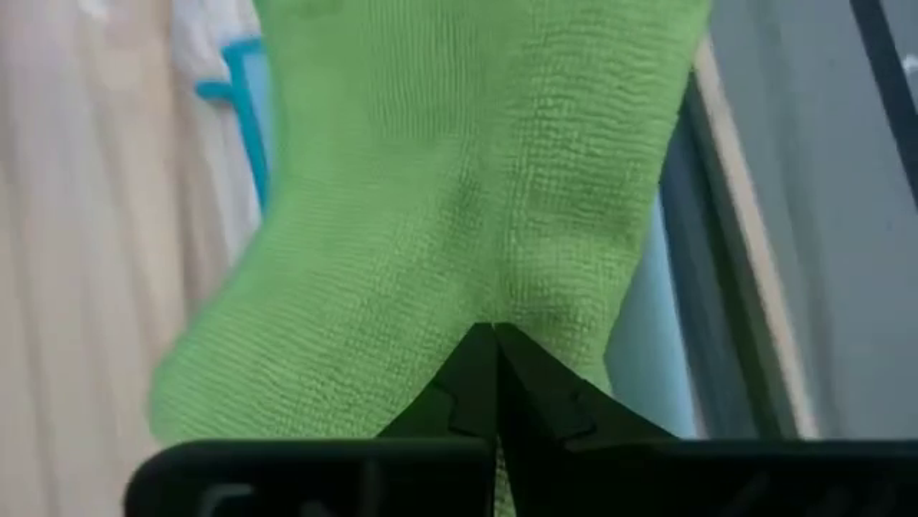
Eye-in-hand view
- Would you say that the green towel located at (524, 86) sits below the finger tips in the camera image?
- no
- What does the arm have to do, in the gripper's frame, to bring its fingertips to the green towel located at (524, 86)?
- 0.004 m right / 0.056 m up / 0.021 m forward
